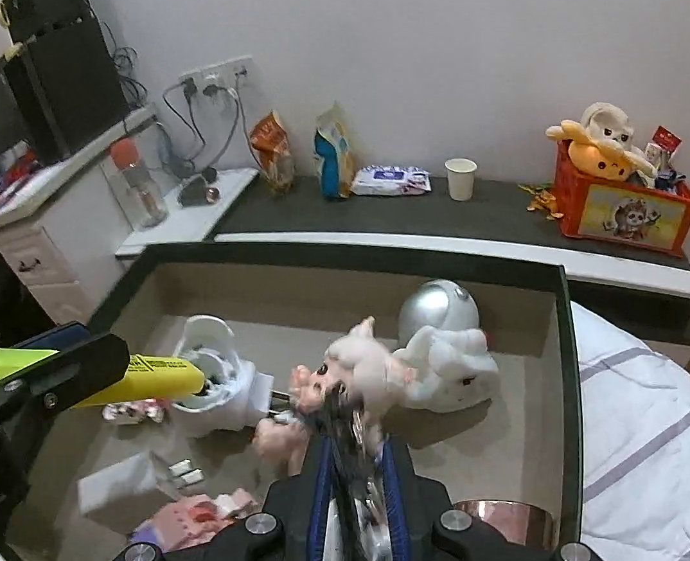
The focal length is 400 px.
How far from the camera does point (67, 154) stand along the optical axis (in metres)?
0.83

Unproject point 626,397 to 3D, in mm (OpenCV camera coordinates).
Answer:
(164, 61, 181)

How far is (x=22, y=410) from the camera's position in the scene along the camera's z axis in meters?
0.08

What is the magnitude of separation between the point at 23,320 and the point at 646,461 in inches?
78.79

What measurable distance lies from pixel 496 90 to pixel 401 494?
99.0 centimetres

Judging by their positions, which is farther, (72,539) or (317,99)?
(317,99)

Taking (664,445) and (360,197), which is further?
(360,197)

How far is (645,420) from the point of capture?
0.548 feet

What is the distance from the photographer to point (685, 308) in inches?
25.87

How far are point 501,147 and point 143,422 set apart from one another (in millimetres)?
997

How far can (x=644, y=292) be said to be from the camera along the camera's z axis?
667mm

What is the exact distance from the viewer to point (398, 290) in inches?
9.17

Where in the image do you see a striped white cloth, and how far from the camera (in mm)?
[664,442], 154 mm

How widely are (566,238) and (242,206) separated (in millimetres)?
825

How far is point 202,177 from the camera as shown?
43.52 inches

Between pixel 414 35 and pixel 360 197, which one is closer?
pixel 414 35

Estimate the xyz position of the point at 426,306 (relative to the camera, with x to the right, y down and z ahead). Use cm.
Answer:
(4.1, 1.3, 19.5)

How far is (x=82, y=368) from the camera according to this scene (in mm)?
111
